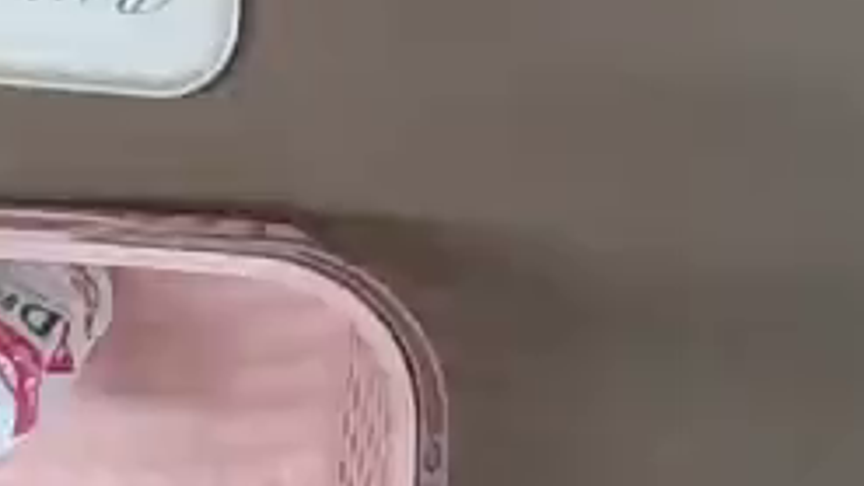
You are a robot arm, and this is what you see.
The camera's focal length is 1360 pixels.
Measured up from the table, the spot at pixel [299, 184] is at 0.0 centimetres.
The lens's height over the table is 61.7 centimetres.
